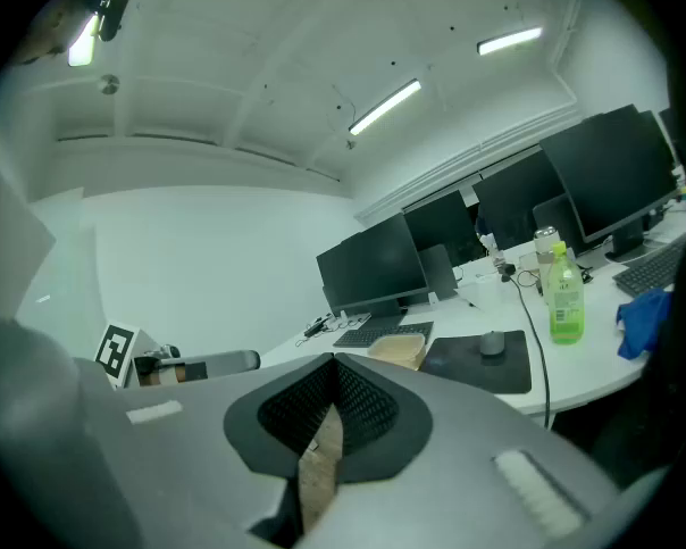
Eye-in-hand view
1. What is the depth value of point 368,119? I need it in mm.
About 1807 millimetres.
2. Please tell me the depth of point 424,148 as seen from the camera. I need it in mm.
About 2464 millimetres from the camera.
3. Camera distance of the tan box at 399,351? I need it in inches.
Close to 19.8 inches.
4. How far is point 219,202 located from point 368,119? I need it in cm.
Straight line: 215.7 centimetres.
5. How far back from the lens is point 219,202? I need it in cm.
162.0 centimetres, roughly.
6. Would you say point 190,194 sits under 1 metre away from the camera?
no
